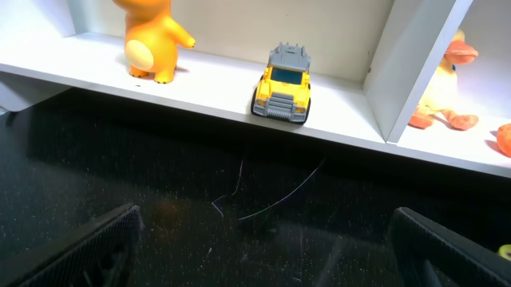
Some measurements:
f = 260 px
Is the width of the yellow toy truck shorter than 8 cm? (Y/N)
Y
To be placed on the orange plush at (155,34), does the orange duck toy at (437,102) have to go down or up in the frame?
up
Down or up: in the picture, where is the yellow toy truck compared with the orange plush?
down
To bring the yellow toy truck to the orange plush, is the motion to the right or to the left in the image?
left
